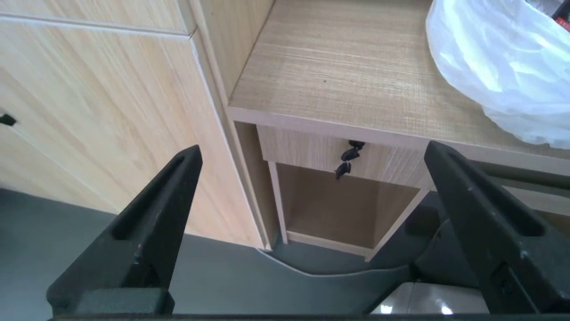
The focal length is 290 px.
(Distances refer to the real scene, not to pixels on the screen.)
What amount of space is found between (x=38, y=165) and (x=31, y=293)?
595mm

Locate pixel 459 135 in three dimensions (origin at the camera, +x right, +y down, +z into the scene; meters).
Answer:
(0.216, -0.037, 0.347)

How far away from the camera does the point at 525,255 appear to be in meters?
0.073

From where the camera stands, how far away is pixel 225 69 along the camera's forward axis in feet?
1.170

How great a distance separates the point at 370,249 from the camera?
85.6 centimetres

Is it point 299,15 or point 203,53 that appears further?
point 299,15

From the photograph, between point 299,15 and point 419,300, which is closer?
point 299,15

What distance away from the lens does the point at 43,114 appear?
464 millimetres

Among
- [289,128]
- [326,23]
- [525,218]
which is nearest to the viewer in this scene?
[525,218]

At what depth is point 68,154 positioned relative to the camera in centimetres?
58.4

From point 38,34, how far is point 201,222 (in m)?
0.573

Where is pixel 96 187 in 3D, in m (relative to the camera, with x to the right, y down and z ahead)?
(-0.467, 0.053, 0.725)

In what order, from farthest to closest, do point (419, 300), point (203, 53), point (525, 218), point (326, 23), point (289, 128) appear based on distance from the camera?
point (419, 300) → point (326, 23) → point (289, 128) → point (203, 53) → point (525, 218)

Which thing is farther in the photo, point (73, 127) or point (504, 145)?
point (73, 127)

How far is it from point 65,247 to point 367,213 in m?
1.091

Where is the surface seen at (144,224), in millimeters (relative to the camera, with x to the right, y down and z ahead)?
(-41, 17, 85)

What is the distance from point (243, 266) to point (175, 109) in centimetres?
71.4

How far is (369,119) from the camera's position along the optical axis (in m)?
0.362

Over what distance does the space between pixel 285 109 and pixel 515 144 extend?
28.0 cm

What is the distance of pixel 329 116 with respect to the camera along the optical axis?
366 mm

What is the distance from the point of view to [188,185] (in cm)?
11.1

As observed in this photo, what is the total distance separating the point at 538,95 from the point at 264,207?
558mm

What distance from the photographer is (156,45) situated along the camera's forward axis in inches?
11.80
